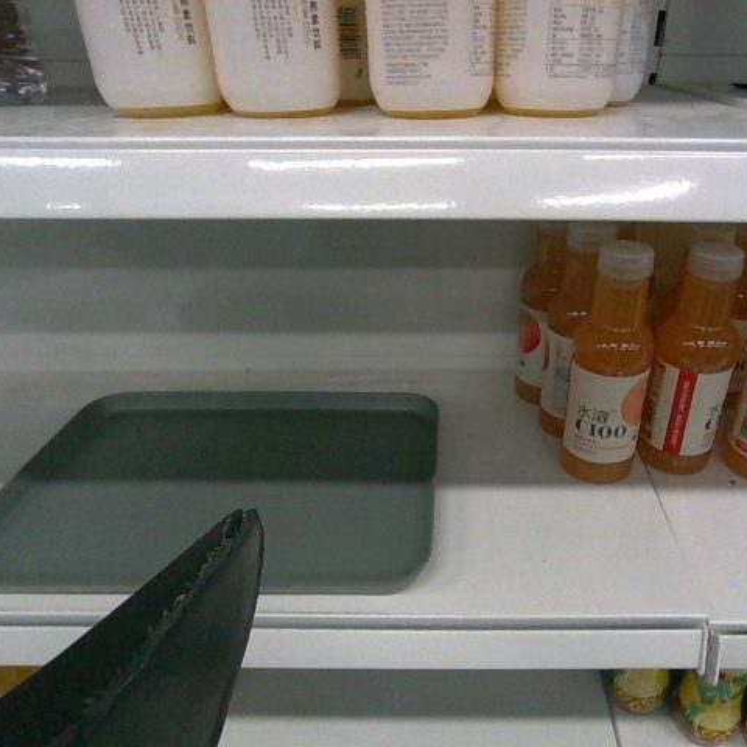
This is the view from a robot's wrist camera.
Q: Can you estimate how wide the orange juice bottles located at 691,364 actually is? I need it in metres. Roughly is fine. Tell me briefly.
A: About 0.06 m, judging by the image.
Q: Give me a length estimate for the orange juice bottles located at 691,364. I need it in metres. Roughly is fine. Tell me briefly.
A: It measures roughly 0.20 m.
